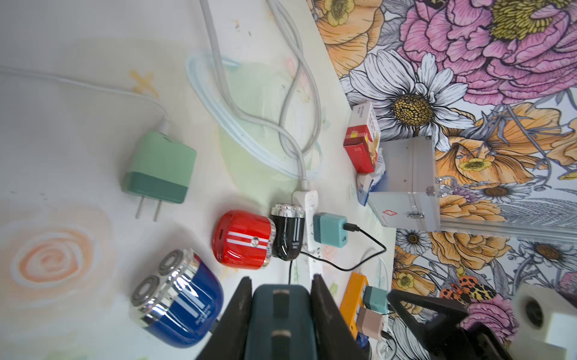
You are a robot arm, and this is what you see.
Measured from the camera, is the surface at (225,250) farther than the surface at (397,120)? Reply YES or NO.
NO
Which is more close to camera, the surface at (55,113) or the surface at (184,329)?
the surface at (55,113)
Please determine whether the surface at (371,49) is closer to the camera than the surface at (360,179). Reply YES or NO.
YES
